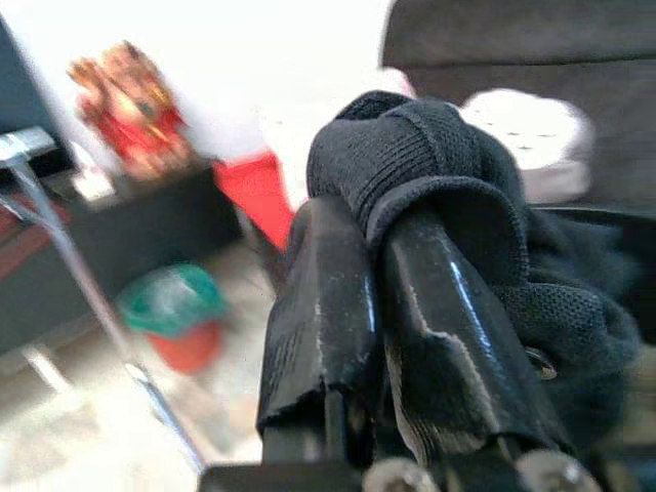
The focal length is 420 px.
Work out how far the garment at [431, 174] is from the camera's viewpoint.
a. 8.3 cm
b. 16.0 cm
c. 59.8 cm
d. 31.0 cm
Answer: a
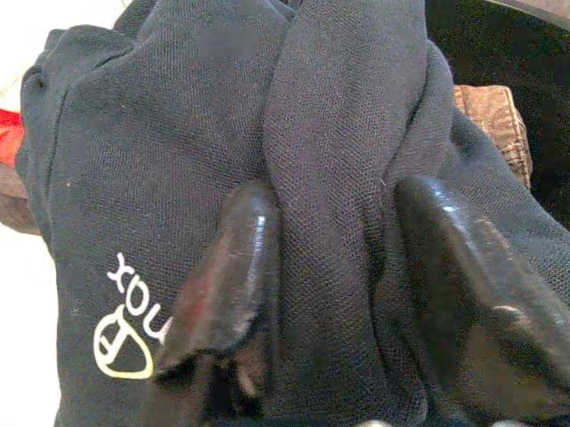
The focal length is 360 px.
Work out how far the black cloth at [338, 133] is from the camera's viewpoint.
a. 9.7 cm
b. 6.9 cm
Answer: a
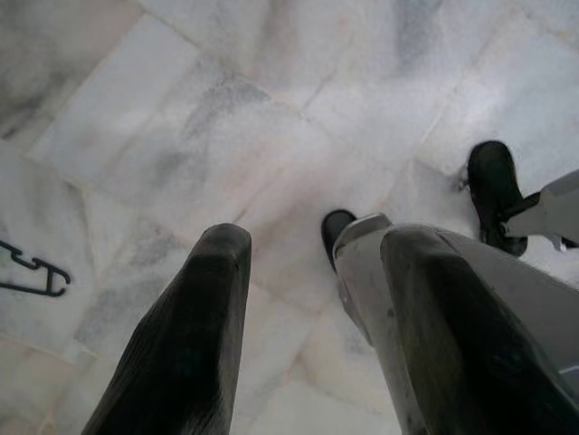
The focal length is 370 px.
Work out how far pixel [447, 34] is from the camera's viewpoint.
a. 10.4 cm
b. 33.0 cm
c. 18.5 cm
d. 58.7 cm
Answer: d
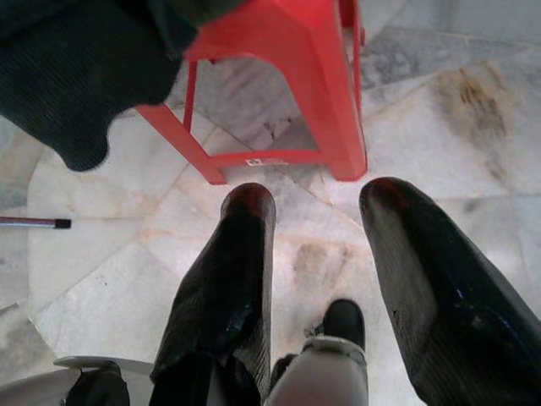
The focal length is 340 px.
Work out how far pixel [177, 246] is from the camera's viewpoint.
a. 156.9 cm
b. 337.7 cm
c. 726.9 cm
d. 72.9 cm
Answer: d
